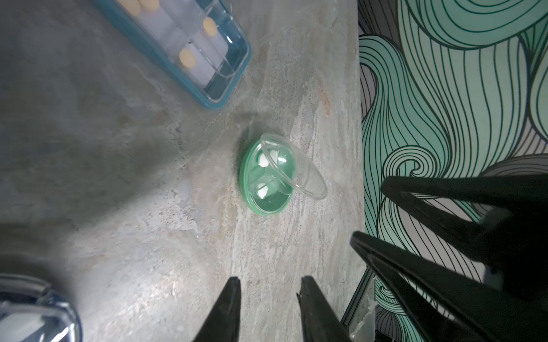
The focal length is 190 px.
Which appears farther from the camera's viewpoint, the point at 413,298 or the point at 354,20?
the point at 354,20

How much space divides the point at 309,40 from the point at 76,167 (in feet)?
0.873

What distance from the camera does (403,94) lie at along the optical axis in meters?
0.397

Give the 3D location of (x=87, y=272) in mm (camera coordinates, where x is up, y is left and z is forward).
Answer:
(-53, 103, 108)

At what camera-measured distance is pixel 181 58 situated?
13.3 centimetres

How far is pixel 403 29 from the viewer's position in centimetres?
36.3

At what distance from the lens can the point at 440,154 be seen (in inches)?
15.40

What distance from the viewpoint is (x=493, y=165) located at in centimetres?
35.0

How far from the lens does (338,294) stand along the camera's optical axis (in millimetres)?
379

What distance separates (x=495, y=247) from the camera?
0.122 meters

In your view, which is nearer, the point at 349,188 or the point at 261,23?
the point at 261,23

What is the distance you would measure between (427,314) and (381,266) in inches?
1.25

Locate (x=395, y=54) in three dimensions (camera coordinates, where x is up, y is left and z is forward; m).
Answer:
(0.223, -0.250, 0.382)

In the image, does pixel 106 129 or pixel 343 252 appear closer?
pixel 106 129

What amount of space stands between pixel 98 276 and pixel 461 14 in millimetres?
550

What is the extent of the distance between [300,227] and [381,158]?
31.5cm

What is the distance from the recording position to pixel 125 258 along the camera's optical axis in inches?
4.76

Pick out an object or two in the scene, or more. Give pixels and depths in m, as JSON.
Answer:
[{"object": "green round pillbox", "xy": [268, 180], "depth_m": 0.187}, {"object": "light-blue rectangular pillbox", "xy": [189, 50], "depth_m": 0.136}]
